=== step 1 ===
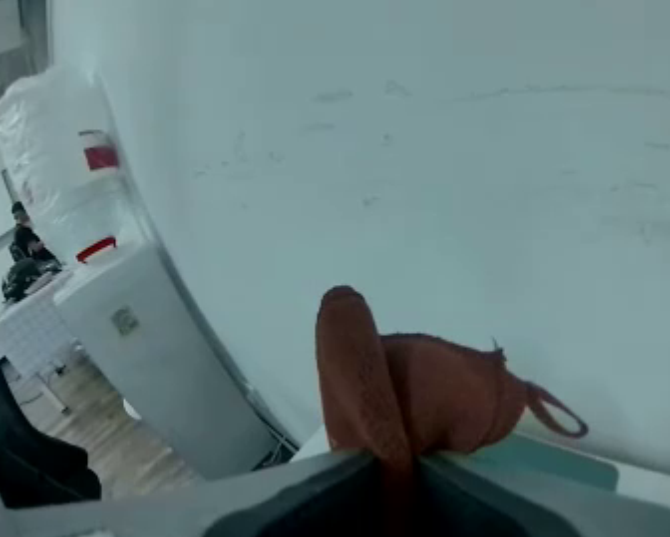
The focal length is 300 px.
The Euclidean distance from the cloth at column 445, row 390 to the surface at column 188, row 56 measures 38.9 centimetres.
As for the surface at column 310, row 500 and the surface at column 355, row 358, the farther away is the surface at column 355, row 358.
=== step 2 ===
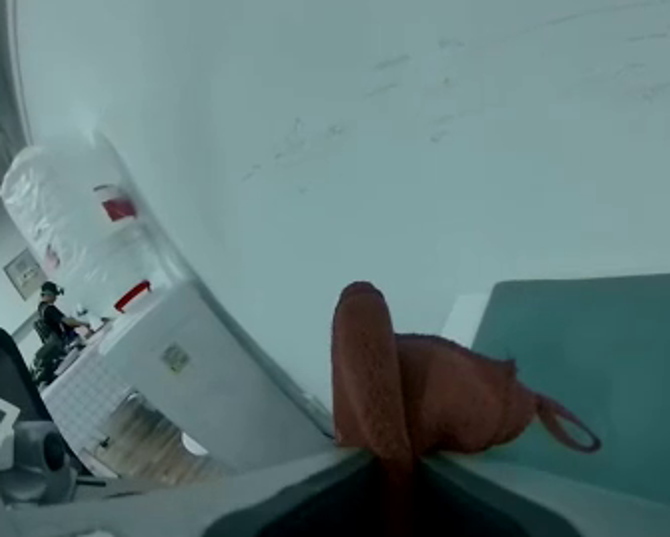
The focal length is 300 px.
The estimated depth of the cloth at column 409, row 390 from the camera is 10.4 centimetres.
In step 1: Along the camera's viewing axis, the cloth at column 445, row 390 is 10.1 centimetres out.
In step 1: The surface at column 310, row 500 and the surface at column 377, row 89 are 18.9 centimetres apart.
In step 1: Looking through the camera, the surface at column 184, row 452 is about 84.1 centimetres away.
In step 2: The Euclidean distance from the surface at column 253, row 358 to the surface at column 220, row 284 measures 28.2 centimetres.
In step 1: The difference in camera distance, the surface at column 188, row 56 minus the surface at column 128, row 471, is -90.4 centimetres.
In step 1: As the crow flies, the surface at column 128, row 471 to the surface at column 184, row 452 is 76.7 centimetres.
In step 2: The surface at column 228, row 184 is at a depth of 46.2 centimetres.
